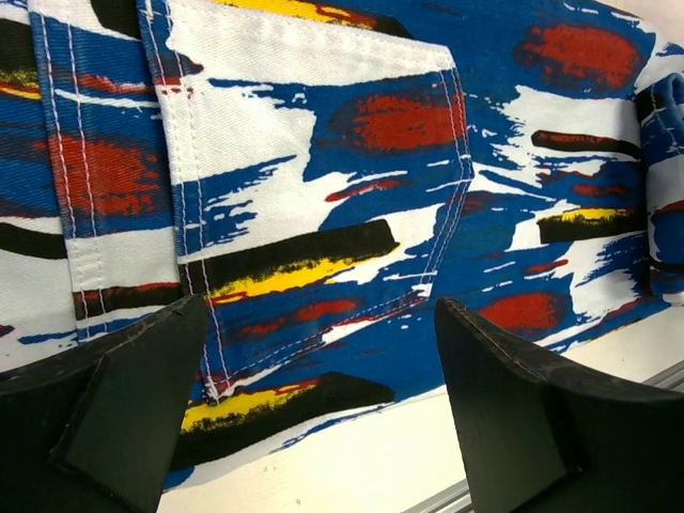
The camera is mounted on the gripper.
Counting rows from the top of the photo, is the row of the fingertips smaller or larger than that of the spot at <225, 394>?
Smaller
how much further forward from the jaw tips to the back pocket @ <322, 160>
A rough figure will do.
Approx. 0.07 meters
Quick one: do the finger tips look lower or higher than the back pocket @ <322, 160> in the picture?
Lower
